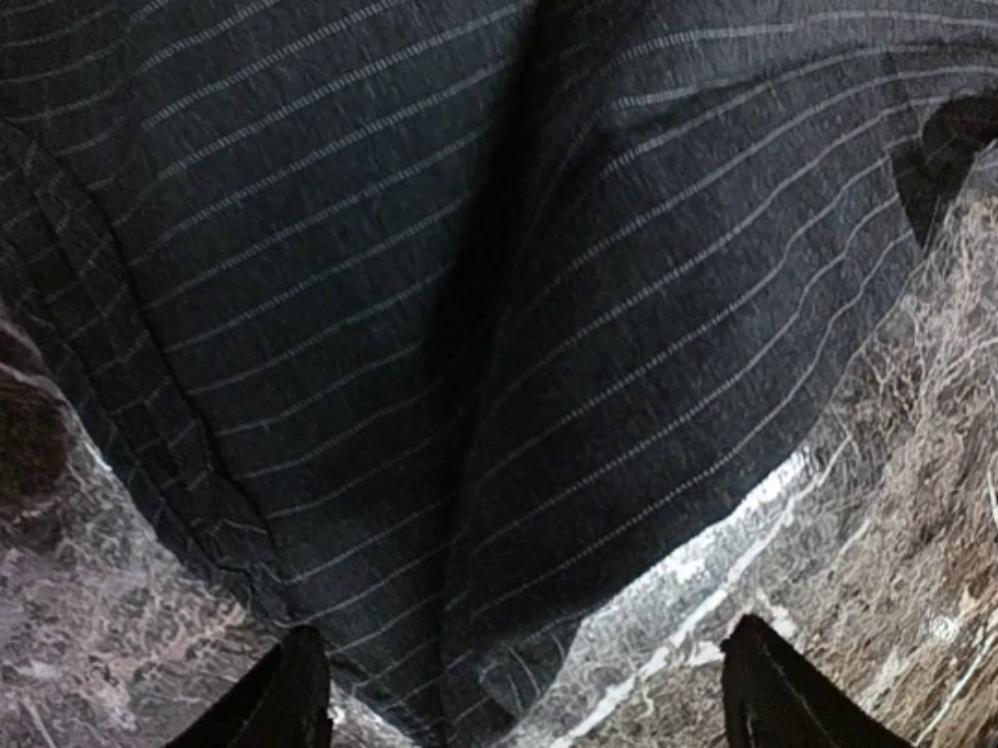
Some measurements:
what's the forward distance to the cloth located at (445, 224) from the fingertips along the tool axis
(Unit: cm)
8.2 cm
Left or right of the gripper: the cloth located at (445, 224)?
left
